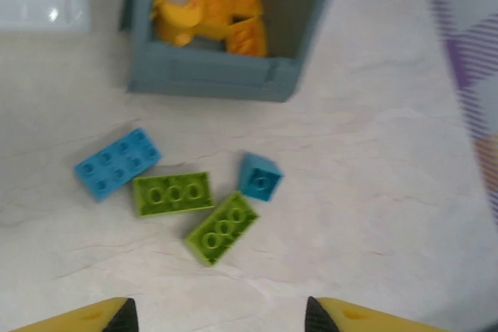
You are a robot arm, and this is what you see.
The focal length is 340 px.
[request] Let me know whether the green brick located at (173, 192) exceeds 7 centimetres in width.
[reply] no
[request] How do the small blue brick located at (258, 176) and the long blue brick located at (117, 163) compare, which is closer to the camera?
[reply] the long blue brick
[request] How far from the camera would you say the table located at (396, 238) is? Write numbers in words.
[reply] thirty-nine centimetres
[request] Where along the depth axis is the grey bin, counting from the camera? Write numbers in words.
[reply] twenty-eight centimetres
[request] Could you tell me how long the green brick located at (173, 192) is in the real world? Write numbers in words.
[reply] six centimetres
